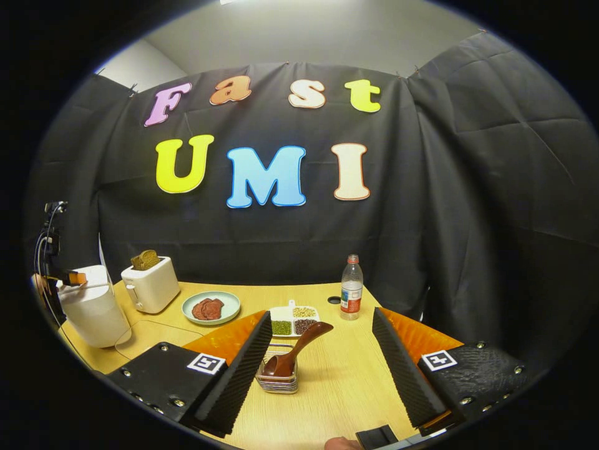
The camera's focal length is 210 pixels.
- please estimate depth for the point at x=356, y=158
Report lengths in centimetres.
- It's 85.7cm away.
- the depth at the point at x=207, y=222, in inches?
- Depth: 33.8in.
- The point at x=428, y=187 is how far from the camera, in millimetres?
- The depth is 755mm.
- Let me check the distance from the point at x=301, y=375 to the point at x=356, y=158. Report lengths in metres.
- Roughly 0.938m in a straight line.
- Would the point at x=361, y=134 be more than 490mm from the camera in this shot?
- Yes.
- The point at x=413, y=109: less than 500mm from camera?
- No.
